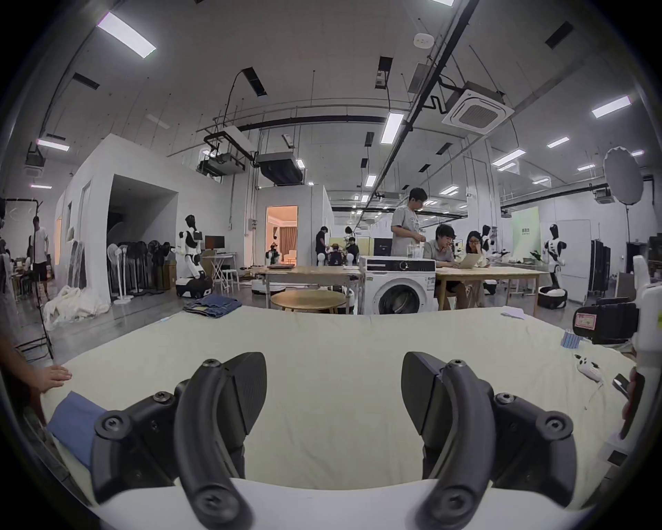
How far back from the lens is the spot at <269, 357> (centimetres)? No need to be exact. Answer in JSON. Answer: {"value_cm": 55}
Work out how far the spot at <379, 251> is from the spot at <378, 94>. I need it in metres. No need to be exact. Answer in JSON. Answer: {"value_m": 5.84}
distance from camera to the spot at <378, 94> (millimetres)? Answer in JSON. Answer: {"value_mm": 3215}
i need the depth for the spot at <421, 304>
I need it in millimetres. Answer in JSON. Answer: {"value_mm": 1476}
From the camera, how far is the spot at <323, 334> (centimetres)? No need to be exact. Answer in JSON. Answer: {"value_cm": 76}
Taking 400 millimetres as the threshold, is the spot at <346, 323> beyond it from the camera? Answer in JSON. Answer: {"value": true}
